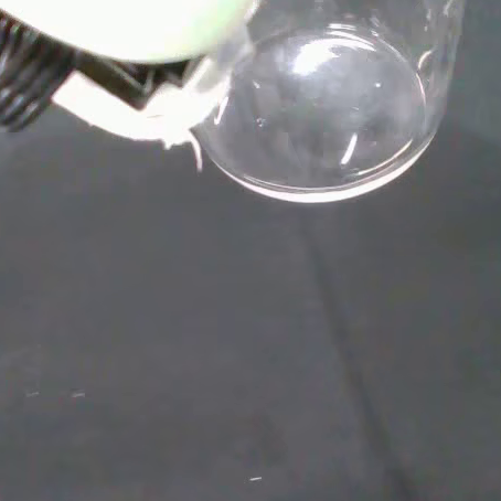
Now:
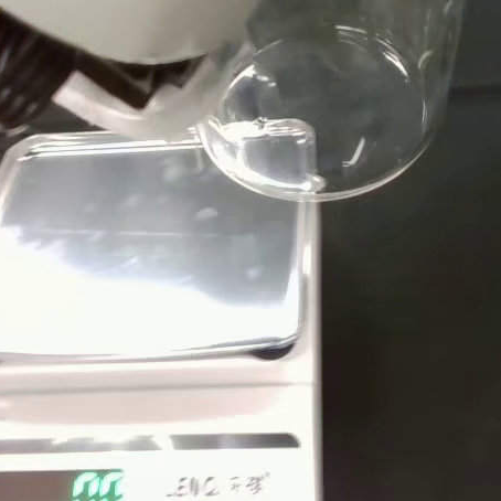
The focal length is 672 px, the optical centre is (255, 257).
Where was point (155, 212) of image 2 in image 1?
out of view
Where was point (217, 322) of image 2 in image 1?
out of view
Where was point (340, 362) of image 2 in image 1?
out of view
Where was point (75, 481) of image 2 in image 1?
out of view
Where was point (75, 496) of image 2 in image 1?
out of view
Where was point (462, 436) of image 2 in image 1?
out of view
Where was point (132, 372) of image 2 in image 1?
out of view
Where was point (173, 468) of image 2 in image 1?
out of view
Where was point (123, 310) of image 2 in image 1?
out of view
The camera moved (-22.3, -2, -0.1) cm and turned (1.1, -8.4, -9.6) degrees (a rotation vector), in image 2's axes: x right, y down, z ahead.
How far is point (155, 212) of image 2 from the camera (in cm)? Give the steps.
Same point in image 1: out of view, so can't triangulate
Depth by eye ≈ 36.9 cm
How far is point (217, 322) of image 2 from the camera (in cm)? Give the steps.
Same point in image 1: out of view, so can't triangulate
Depth by eye ≈ 31.1 cm
